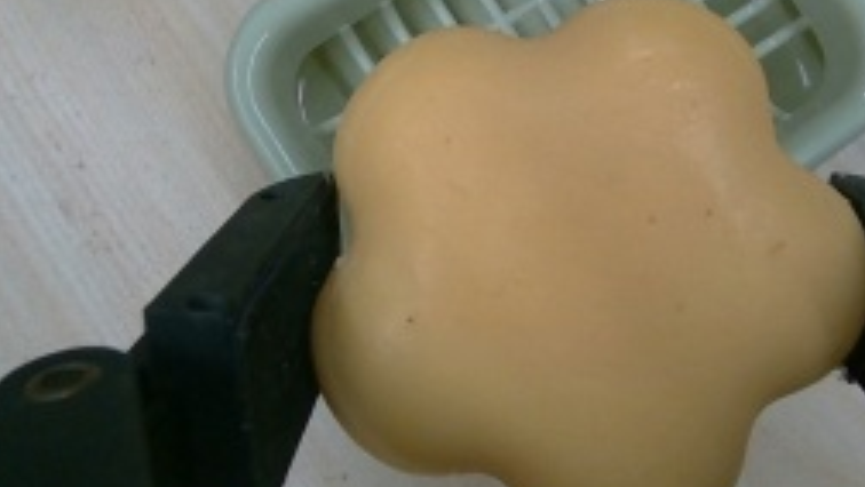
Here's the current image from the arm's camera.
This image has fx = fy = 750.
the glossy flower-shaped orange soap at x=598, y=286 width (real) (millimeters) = 53
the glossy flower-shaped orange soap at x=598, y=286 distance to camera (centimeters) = 7.5
